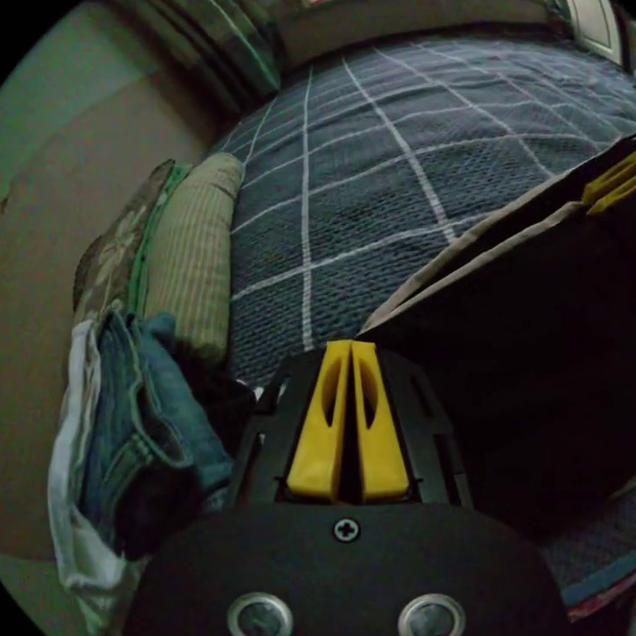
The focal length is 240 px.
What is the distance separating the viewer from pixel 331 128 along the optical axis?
22.26 inches

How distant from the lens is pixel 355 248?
0.360 m

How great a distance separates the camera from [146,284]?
1.231ft

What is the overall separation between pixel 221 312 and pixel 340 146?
1.483ft

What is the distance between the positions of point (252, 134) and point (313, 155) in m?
0.566

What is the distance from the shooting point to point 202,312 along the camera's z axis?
0.346m

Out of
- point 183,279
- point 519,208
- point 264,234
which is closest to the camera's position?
point 519,208

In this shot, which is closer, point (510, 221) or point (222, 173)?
point (510, 221)

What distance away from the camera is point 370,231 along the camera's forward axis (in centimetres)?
35.7

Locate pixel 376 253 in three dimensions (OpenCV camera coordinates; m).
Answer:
(0.081, -0.092, 0.336)

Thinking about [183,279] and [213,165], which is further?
[213,165]

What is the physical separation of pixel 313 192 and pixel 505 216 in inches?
13.88

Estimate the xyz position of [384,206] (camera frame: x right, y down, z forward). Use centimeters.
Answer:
(10.1, -18.0, 36.0)

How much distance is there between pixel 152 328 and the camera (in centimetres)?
23.3

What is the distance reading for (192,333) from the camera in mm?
327

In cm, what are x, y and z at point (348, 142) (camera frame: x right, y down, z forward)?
(5.8, -41.2, 49.1)

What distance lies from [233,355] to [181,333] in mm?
98

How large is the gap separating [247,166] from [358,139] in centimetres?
38.3

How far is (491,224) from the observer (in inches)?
9.42

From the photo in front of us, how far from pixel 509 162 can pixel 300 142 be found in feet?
1.778

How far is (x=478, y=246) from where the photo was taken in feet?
0.812

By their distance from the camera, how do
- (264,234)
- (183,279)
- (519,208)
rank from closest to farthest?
(519,208), (183,279), (264,234)

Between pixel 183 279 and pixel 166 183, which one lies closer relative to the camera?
pixel 183 279
